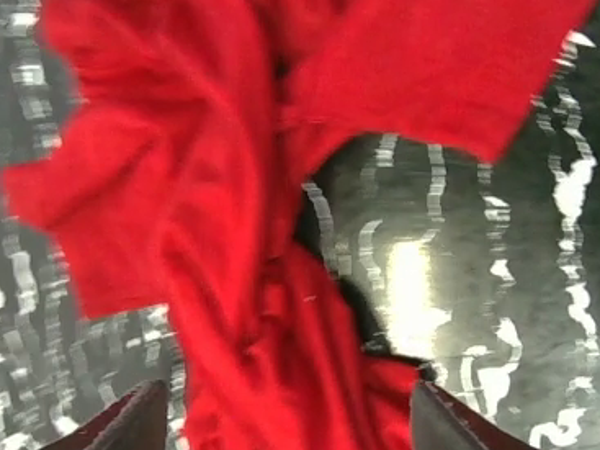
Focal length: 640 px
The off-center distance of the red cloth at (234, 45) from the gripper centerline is 29 millimeters left.
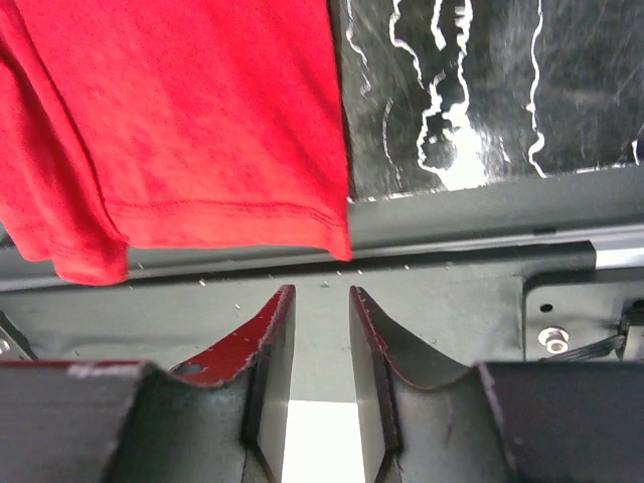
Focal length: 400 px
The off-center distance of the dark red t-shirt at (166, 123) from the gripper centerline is 79 millimeters left.
